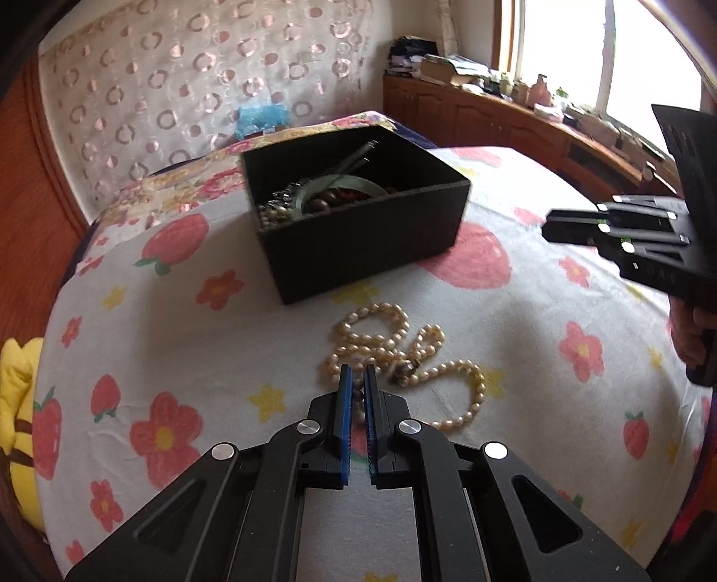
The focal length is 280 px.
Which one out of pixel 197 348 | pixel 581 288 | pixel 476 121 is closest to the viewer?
pixel 197 348

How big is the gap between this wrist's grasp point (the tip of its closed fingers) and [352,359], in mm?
11

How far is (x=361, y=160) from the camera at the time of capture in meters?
0.185

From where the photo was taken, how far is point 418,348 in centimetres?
14.1

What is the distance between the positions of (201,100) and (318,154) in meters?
1.856

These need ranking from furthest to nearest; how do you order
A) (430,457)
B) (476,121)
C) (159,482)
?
(476,121) → (159,482) → (430,457)

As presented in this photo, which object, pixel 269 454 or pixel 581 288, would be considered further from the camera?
pixel 581 288

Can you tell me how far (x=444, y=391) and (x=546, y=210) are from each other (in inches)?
9.56

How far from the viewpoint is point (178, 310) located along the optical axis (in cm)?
16.1

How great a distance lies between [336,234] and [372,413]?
88mm

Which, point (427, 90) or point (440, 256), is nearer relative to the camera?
point (440, 256)

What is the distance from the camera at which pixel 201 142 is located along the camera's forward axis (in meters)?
1.431

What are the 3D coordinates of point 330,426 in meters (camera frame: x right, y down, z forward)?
(-0.009, 0.039, 0.081)

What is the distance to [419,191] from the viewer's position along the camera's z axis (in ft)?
0.448

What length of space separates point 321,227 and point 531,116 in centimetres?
139.4

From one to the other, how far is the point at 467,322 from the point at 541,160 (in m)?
1.327

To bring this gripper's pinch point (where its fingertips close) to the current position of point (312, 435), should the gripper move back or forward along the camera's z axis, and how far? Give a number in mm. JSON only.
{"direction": "back", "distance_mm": 57}

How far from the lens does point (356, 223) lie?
5.34 inches

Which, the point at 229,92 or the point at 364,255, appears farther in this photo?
the point at 229,92

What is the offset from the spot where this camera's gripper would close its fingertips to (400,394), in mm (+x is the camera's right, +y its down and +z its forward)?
(21, 9, -2)

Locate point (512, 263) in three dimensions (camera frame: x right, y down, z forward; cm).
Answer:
(11.7, -3.1, 18.4)

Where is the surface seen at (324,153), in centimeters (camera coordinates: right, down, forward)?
(-2.9, -13.1, 21.3)

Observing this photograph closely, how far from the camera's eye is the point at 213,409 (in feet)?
0.399

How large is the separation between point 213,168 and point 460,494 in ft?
4.149

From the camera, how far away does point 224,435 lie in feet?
0.374

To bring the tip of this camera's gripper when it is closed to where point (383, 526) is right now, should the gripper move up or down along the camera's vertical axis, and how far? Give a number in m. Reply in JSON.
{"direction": "down", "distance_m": 0.061}

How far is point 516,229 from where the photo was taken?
20.9 cm
